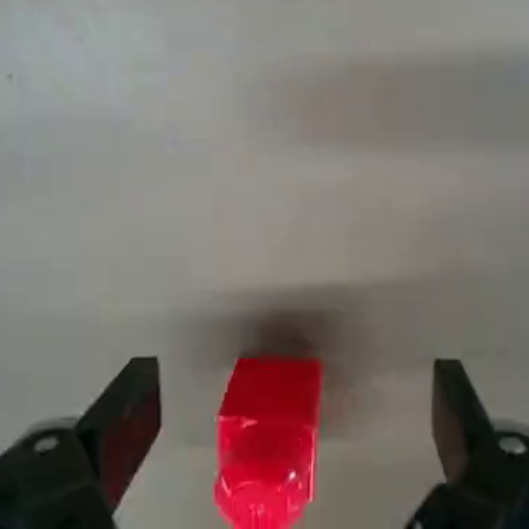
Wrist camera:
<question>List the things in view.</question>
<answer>glossy block, two gripper fingers, plain surface</answer>
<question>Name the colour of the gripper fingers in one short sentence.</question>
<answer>The gripper fingers are black.</answer>
<question>What move in the plane perpendicular to the gripper's axis makes the tool tip face the red block at column 272, row 435 head-on? I need it in centimetres. Answer in a sentence.</question>
<answer>The move is 1 cm to the left and 2 cm down.</answer>
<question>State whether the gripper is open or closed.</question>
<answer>open</answer>
